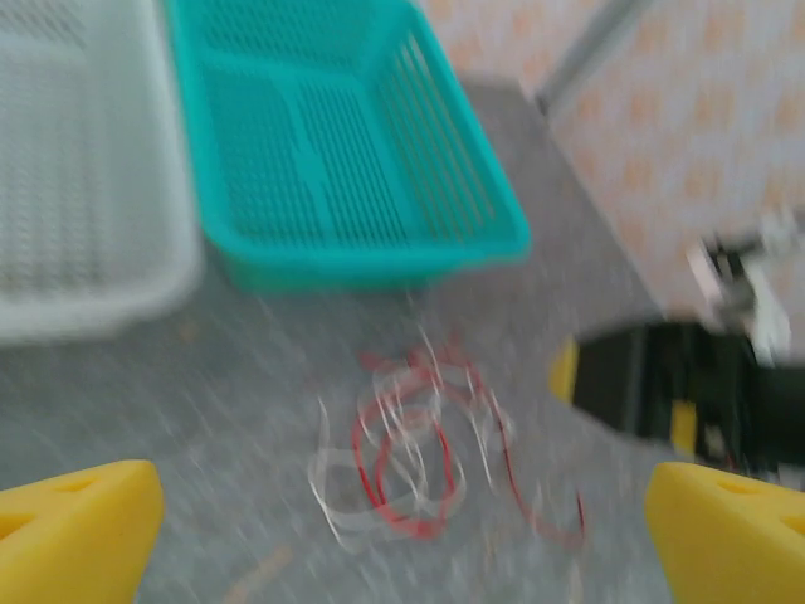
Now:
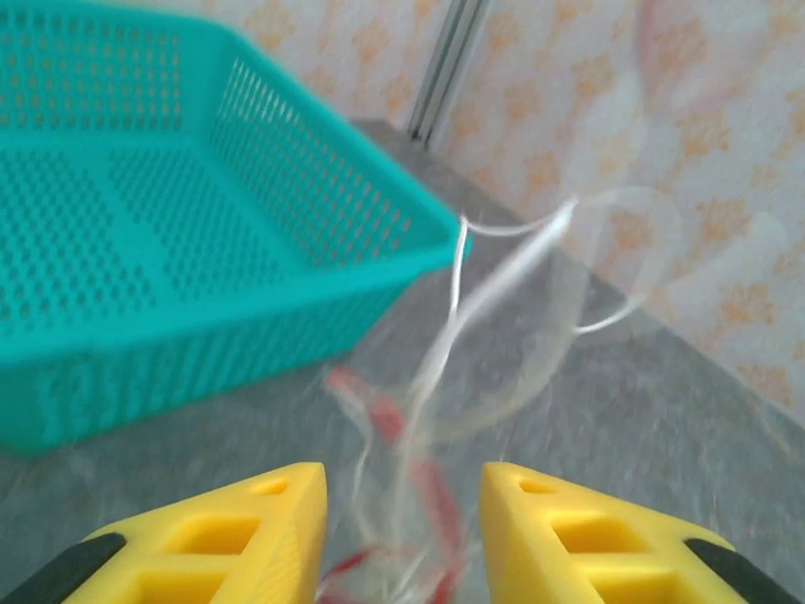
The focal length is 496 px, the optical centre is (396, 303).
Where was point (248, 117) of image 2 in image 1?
[404, 80]
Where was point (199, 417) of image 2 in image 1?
[328, 300]
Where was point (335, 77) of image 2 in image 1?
[485, 41]
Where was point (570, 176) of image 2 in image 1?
[659, 186]
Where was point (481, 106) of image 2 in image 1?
[607, 95]
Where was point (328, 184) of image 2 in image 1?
[450, 164]
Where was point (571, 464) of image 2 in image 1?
[548, 407]
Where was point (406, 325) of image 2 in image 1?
[472, 277]
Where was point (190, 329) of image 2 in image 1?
[355, 266]
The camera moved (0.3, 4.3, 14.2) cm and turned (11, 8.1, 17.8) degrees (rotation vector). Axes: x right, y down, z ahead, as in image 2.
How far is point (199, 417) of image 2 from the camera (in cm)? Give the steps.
In image 1: (328, 300)
Lens distortion: small
Without the rotation = (328, 300) rotated by (-11, -8.1, -17.8) degrees = (271, 430)
Parallax in x = 271 - 199 = 72 px
Pixels from centre = 271 - 396 = -125 px
Depth = (focal length * move right - pixels from centre * move ahead) / parallax = (496 * 0.3 - (-125) * 14.2) / 72 = (148.8 - (-1775)) / 72 = 1923.8 / 72 = 26.7 cm
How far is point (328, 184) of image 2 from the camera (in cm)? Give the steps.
In image 1: (450, 164)
Lens distortion: small
Without the rotation = (450, 164) rotated by (-11, -8.1, -17.8) degrees = (351, 263)
Parallax in y = 263 - 184 = 79 px
Pixels from centre = 263 - 303 = -40 px
Depth = (focal length * move down - pixels from centre * move ahead) / parallax = (496 * 4.3 - (-40) * 14.2) / 79 = (2132.8 - (-568)) / 79 = 2700.8 / 79 = 34.2 cm
